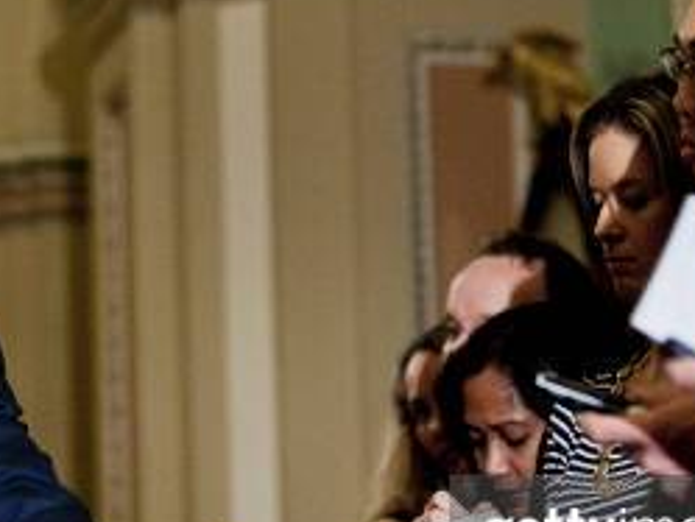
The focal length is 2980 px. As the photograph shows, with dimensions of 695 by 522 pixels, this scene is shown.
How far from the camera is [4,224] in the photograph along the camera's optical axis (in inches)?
550

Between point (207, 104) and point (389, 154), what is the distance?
0.65 metres

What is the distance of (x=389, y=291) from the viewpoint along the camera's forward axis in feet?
31.4

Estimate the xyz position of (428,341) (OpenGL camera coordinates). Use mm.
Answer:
(146, -146, -5369)

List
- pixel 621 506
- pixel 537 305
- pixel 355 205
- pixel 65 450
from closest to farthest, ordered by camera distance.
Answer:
pixel 621 506 < pixel 537 305 < pixel 355 205 < pixel 65 450

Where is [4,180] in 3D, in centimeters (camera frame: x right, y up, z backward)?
(-161, 38, -1401)

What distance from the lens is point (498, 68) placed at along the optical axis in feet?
32.3

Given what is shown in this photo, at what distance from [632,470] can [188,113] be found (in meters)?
6.34

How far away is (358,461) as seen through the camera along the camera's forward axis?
9493 millimetres

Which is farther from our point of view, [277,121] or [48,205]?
[48,205]

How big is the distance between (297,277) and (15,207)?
4547 millimetres

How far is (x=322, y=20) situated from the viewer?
9.80 meters

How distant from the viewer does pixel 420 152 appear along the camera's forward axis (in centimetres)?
971

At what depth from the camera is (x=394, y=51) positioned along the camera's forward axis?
32.1ft

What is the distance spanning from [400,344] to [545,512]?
224 inches

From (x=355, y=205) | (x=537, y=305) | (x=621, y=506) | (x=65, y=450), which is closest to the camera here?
(x=621, y=506)

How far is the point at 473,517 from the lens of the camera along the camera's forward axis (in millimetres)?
3793

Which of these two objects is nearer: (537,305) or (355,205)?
(537,305)

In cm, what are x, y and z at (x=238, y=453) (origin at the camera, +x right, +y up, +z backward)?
(-35, -62, -967)

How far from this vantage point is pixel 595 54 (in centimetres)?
776

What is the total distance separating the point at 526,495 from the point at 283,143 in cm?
558

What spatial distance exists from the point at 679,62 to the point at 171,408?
6.76 meters

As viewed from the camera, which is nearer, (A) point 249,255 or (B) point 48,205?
(A) point 249,255
